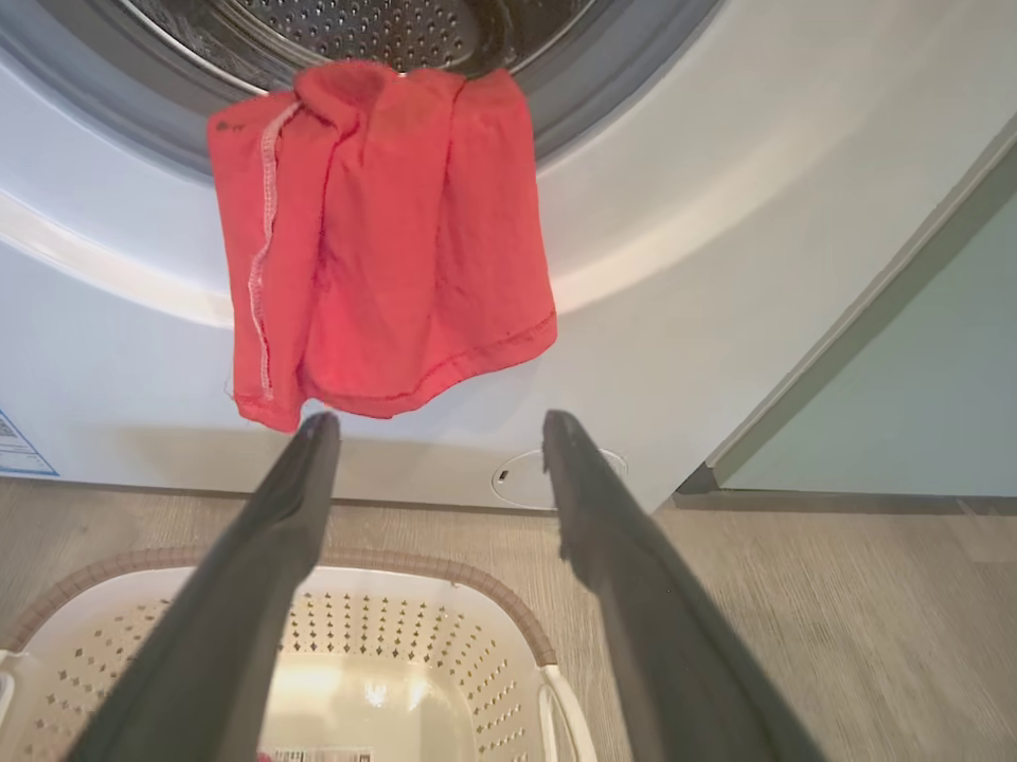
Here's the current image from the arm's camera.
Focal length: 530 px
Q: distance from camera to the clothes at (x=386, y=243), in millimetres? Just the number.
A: 243
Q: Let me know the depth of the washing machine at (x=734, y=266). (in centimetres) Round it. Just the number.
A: 27
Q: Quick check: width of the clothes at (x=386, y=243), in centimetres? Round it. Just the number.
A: 15
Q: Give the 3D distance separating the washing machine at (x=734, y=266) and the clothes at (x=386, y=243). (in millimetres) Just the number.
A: 177
